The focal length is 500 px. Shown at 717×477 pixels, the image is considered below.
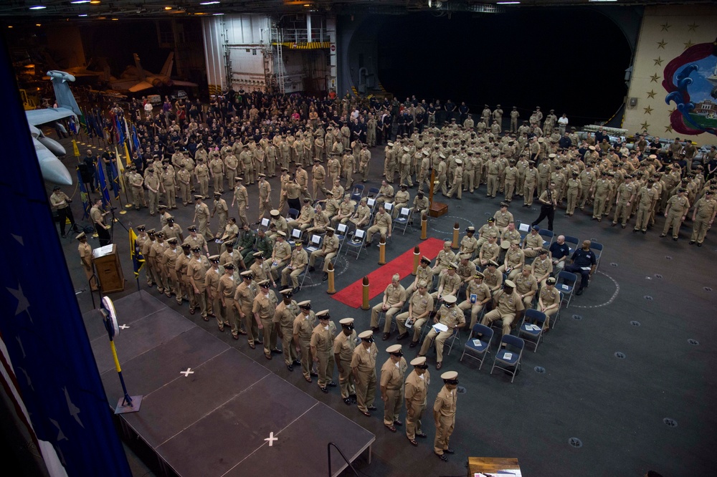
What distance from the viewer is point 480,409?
319 inches

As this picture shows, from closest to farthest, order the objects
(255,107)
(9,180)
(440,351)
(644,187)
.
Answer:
1. (9,180)
2. (440,351)
3. (644,187)
4. (255,107)

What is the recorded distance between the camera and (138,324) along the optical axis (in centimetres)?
961

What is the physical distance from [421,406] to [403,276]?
5362mm

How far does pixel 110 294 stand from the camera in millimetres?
11750

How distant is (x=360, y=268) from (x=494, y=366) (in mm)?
4724

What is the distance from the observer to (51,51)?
139 ft

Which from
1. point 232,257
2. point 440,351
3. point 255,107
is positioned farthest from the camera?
point 255,107

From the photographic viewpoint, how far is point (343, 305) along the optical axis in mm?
11133

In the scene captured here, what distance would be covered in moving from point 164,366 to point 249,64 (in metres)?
28.0

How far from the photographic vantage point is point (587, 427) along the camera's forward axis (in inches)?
303

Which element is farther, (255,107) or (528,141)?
(255,107)

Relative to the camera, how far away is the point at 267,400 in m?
7.59

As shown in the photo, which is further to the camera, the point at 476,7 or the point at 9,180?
the point at 476,7

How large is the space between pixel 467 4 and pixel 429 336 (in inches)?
788

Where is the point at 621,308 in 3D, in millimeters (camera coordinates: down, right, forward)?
(1537, 5793, 10953)

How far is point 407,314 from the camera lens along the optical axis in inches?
380

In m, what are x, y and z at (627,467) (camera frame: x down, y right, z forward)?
(3.22, 3.77, 6.99)

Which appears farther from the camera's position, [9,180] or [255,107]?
[255,107]

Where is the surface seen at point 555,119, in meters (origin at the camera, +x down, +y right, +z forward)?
(-5.65, 9.32, 23.59)

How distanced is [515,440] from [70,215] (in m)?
13.7

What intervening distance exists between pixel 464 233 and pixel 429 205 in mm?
1476

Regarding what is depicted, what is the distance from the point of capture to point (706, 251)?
45.1 feet
